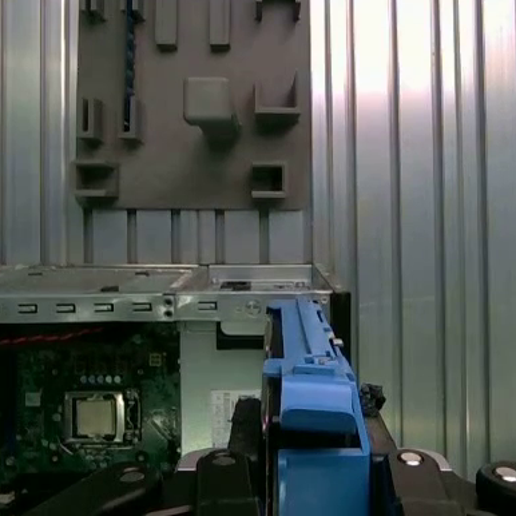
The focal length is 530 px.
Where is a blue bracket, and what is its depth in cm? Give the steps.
Pixel: (325, 479)
Opposite edges: (280, 412), (359, 404)
Apparent span = sqrt((359 - 280)^2 + (412 - 404)^2) = 79 px
Real span: about 1.8 cm
Depth = focal length * real span / apparent span = 530 * 1.8 / 79 = 12.1 cm
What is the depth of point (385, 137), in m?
0.479
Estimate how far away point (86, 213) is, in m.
0.474
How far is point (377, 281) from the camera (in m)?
0.477
